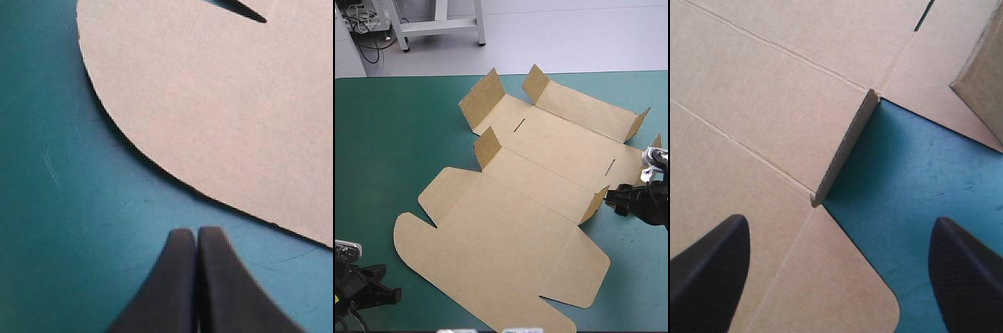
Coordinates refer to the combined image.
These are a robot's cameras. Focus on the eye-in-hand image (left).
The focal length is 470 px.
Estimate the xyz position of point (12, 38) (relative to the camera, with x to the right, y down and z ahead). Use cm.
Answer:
(-7.3, -6.1, 23.0)

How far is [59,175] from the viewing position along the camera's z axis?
0.214 metres

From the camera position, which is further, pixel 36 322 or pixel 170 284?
pixel 36 322

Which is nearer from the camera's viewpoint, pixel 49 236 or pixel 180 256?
pixel 180 256

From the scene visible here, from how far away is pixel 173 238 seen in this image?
0.110 m

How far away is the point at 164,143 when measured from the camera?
221 millimetres

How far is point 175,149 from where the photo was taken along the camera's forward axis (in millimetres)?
221

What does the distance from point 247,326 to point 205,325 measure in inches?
0.82

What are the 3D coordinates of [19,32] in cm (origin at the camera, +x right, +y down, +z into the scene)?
(-7.0, -6.5, 23.1)

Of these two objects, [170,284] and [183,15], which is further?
[183,15]

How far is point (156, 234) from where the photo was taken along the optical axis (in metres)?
0.211

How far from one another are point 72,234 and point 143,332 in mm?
137

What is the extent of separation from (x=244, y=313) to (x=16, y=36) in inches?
7.62

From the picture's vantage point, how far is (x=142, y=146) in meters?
0.219

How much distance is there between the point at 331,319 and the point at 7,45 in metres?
0.193

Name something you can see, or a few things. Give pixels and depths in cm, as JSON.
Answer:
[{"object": "narrow cut", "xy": [224, 4], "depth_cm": 24.8}]

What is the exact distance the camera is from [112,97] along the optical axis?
0.224 meters

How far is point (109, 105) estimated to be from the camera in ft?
0.731
